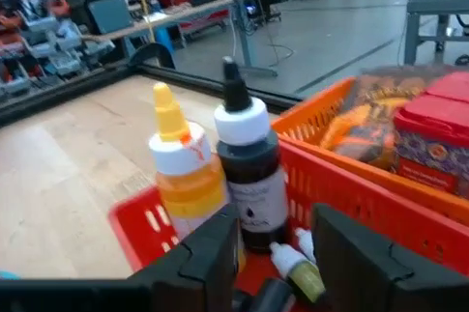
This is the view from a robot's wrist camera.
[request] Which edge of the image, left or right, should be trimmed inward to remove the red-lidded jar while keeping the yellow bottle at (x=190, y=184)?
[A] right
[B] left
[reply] [A]
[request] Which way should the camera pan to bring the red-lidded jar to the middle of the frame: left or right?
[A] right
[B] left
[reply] [A]
